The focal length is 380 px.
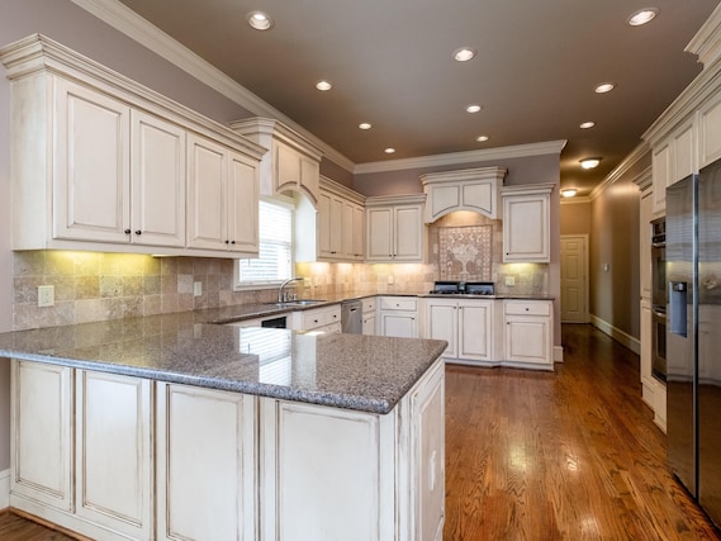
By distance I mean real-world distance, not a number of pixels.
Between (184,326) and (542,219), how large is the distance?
14.5ft

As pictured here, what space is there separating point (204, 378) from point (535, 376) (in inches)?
169

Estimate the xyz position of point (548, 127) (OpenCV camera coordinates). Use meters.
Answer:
(2.25, -1.72, 4.57)

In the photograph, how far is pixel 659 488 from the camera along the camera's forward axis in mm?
2183

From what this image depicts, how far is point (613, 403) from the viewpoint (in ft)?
11.7

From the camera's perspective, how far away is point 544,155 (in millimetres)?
5186

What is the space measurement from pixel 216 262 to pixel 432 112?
277 centimetres

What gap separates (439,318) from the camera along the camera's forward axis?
5056 mm

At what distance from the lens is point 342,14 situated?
2548mm

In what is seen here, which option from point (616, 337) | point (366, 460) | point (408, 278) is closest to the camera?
point (366, 460)

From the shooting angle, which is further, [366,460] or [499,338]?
[499,338]

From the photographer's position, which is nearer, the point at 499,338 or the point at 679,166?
the point at 679,166

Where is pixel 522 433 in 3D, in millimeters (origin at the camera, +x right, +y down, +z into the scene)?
(1239, 1250, 2905)

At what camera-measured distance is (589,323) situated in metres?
8.89

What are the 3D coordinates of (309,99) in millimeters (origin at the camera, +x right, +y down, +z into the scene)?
(-512, -1726, 3816)

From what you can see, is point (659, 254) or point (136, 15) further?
point (659, 254)

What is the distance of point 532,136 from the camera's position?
4.87m

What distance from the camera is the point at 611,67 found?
127 inches

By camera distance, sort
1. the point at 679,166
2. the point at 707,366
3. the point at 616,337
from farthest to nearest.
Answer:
the point at 616,337
the point at 679,166
the point at 707,366

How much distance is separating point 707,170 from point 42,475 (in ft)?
11.8

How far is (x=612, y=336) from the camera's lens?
283 inches

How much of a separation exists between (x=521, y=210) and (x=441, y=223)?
1.16 meters

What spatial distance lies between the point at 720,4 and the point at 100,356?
12.8ft
